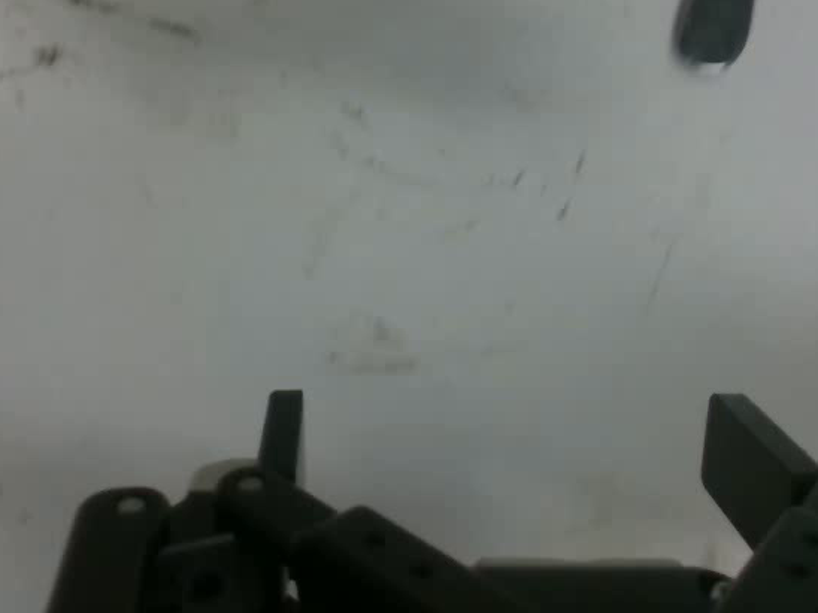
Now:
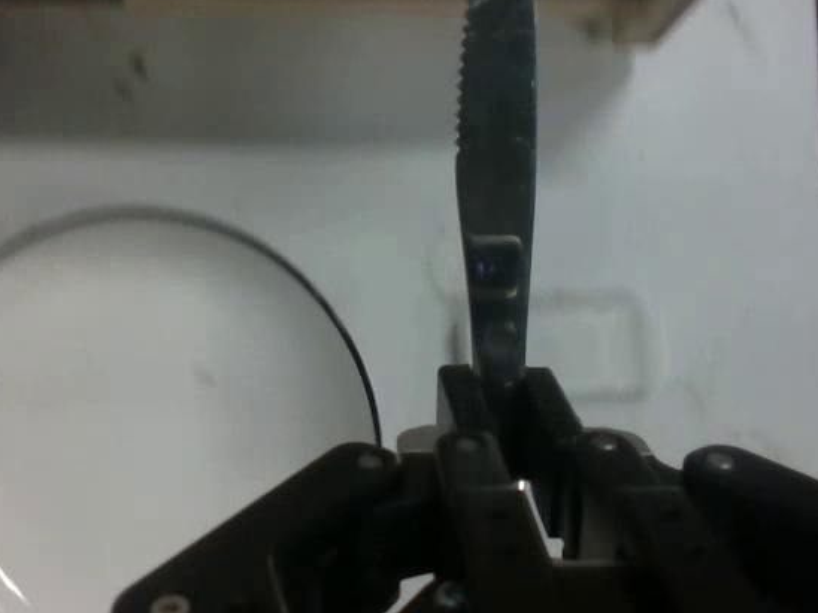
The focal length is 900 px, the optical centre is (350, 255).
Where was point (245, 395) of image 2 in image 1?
out of view
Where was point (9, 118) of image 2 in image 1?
out of view
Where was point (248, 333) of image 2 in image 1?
out of view
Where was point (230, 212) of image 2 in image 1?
out of view
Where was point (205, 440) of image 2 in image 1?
out of view
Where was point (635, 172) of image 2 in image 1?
out of view
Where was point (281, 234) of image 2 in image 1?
out of view
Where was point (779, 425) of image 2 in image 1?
out of view
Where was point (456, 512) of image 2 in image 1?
on the gripper
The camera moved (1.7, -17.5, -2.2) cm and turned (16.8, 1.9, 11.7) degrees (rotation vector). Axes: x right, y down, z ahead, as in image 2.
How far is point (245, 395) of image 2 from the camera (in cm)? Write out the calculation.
Match in image 1: out of view, so can't triangulate
Depth by eye ≈ 34.8 cm
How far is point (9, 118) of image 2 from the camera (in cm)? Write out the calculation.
Match in image 1: out of view, so can't triangulate
Depth by eye ≈ 36.4 cm
